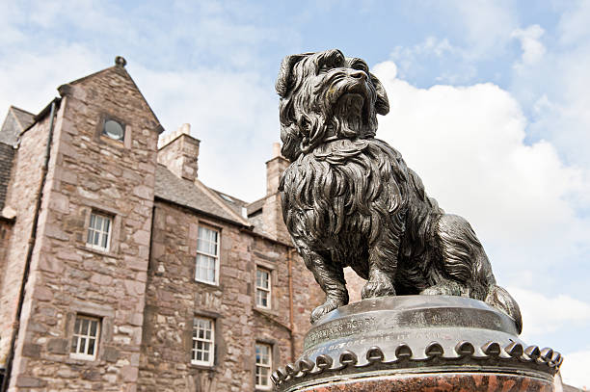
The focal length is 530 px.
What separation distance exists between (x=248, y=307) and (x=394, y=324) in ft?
46.9

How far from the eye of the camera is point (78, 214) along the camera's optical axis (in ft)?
41.7

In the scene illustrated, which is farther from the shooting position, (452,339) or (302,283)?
(302,283)

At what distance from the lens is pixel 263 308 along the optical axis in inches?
668

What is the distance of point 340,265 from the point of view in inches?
120

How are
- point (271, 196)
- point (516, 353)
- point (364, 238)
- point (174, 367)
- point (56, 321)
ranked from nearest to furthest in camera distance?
point (516, 353), point (364, 238), point (56, 321), point (174, 367), point (271, 196)

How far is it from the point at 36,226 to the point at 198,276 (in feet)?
15.5

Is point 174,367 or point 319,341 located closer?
point 319,341

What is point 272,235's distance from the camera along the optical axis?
18594 millimetres

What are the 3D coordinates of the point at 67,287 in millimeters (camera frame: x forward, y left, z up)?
(11891, 5074, -2038)

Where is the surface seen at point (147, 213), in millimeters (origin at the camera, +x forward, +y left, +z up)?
(14117, 3885, -459)

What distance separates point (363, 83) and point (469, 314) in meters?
1.33

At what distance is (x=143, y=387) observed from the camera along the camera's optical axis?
12797 millimetres

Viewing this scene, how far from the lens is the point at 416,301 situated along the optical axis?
2.46m

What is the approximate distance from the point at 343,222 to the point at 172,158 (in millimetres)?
17476

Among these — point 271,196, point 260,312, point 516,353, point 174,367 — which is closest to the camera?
point 516,353

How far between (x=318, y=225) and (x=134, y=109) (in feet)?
44.0

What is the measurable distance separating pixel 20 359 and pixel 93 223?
3539 mm

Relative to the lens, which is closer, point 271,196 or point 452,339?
point 452,339

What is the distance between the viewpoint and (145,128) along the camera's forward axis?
15.2m

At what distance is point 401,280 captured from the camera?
122 inches

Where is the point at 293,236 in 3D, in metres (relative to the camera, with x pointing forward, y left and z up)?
(3.04, 0.01, -0.23)

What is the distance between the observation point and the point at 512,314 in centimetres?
284
